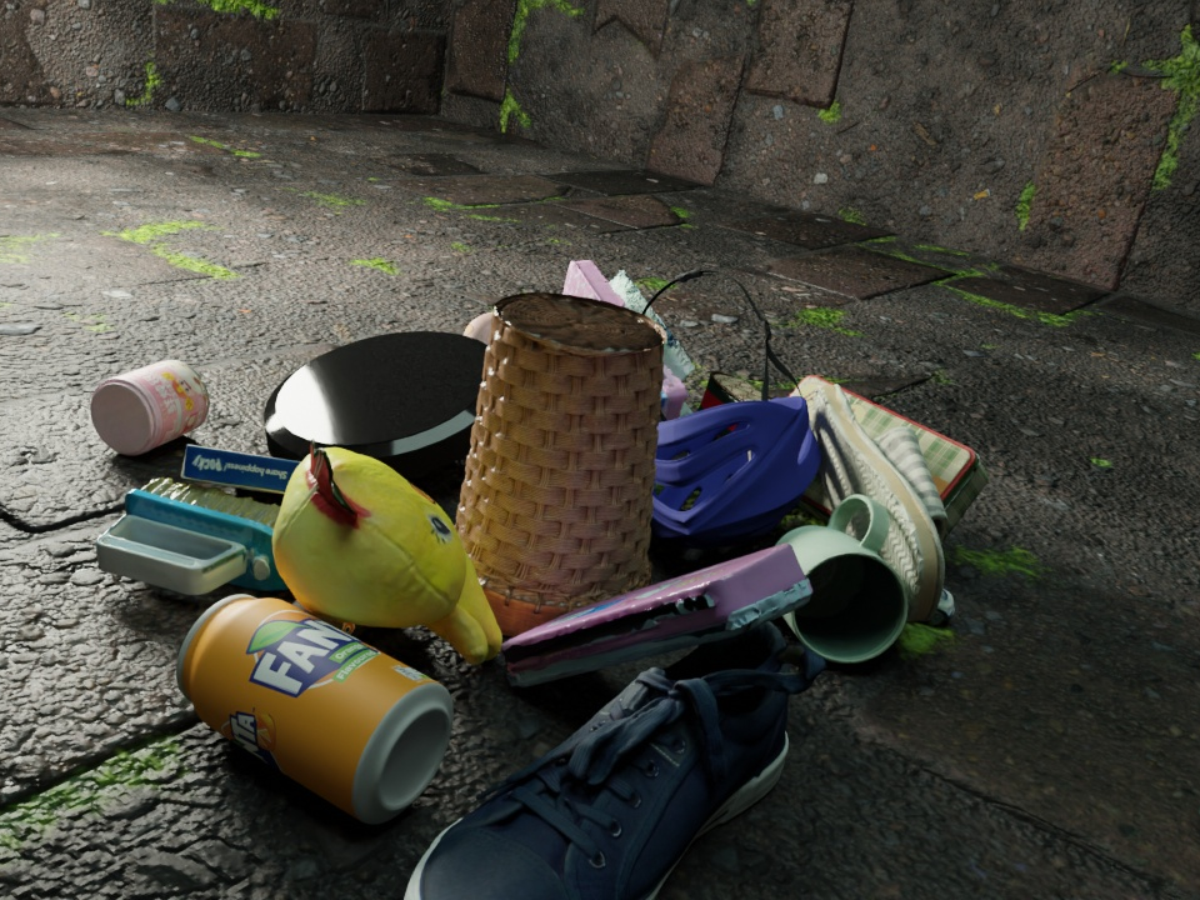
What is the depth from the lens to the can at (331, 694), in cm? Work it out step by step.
Edges: (192, 626), (436, 773)
True size parallel to the image plane ~ 15.4 cm
Size in pixels = sqrt((436 - 192)**2 + (773 - 626)**2) = 285 px
Focal length ~ 1150 px
Depth = focal length * true size / size in pixels = 1150 * 15.4 / 285 = 62.1 cm
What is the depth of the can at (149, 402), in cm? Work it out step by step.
Edges: (95, 430), (202, 381)
True size parallel to the image plane ~ 10.0 cm
Size in pixels = sqrt((202 - 95)**2 + (430 - 381)**2) = 118 px
Depth = focal length * true size / size in pixels = 1150 * 10.0 / 118 = 97.5 cm
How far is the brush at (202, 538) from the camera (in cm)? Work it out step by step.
Edges: (97, 551), (286, 588)
True size parallel to the image plane ~ 13.1 cm
Size in pixels = sqrt((286 - 97)**2 + (588 - 551)**2) = 193 px
Depth = focal length * true size / size in pixels = 1150 * 13.1 / 193 = 78.1 cm
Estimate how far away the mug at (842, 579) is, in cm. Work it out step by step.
Edges: (850, 495), (848, 664)
True size parallel to the image plane ~ 12.4 cm
Size in pixels = sqrt((850 - 848)**2 + (664 - 495)**2) = 169 px
Depth = focal length * true size / size in pixels = 1150 * 12.4 / 169 = 84.4 cm
